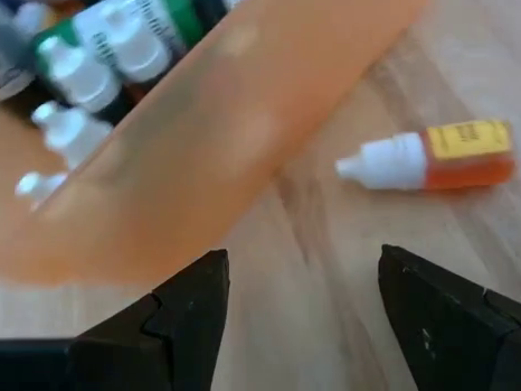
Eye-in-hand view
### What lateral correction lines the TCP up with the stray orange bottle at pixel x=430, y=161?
Looks like 3.6 cm right.

